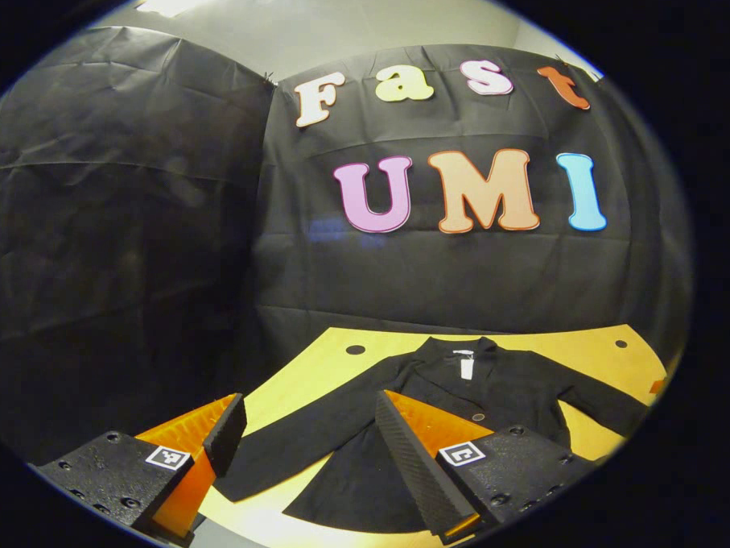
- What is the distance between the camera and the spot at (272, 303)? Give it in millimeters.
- 1010 mm
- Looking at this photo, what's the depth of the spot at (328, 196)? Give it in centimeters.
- 93.7 cm
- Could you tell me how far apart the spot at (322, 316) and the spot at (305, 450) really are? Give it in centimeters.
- 72.3 cm
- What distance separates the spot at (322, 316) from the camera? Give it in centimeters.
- 98.7 cm
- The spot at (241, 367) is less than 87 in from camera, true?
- yes
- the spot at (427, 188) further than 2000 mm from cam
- no
